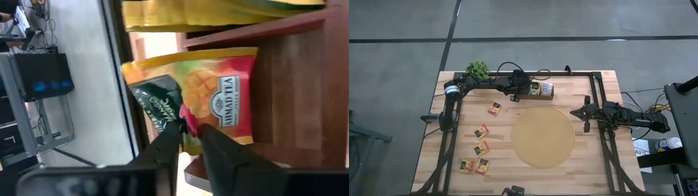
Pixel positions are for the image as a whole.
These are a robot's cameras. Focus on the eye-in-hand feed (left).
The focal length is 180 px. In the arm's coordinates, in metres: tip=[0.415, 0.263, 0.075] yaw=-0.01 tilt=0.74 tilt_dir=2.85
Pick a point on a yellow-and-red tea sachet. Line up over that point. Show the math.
Yellow-and-red tea sachet: pixel (218, 103)
Spot straight below the gripper: (192, 130)
Offset right in the picture ≈ 0.009 m
Offset up in the picture ≈ 0.016 m
Picture right, in the arm's axes = (cos(yaw), sin(yaw)) = (cos(-0.01), sin(-0.01)) = (1.000, -0.010)
Picture up, in the arm's axes = (-sin(yaw), cos(yaw)) = (0.010, 1.000)
Move = offset right × picture right + offset up × picture up = 0.009 × (1.000, -0.010) + 0.016 × (0.010, 1.000) = (0.009, 0.016) m
Goal = tip + move = (0.415, 0.263) + (0.009, 0.016) = (0.424, 0.279) m
Distance to move = √(0.009² + 0.016²) = 0.018 m
Lined up already (within 0.02 m)? 0.018 < 0.02, so yes
